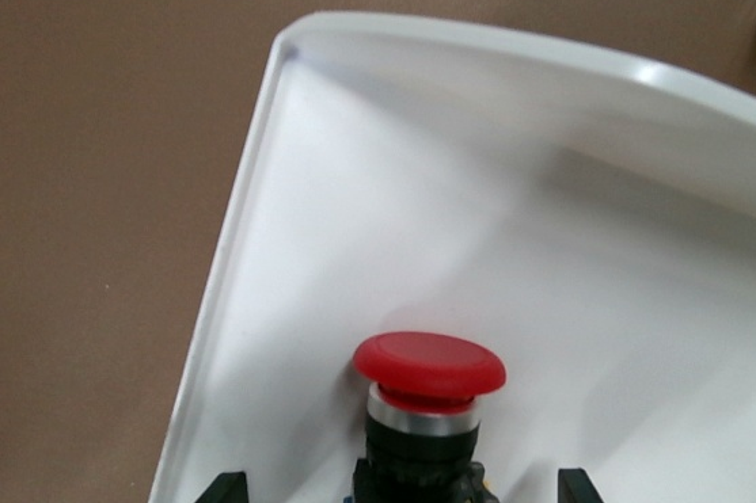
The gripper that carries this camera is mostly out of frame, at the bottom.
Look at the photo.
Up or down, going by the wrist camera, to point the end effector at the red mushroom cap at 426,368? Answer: Up
